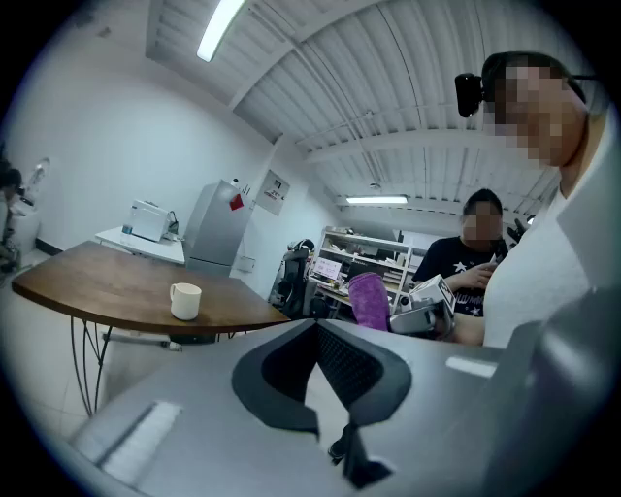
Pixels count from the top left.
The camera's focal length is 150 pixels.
Prompt: camera to the point at (182,239) distance pls
Measure in m. Tell me briefly.
Response: 1.37 m or so.

Prompt: Estimate how far from the lens the point at (277,314) is. Measure in m. Tell me briefly.
Response: About 0.68 m.

Prompt: Which would the camera see as farther away: the point at (421,227) or the point at (270,132)? Answer in a sentence.
Response: The farther one is the point at (421,227).

Prompt: Is the point at (271,286) or the point at (349,217) the nearer one? Tell me briefly.
Response: Should be the point at (271,286).

Prompt: Estimate how far the point at (310,157) lies from the point at (270,132) in the physical scene. Measure in m. Tell me briefly.
Response: Looks like 0.87 m.

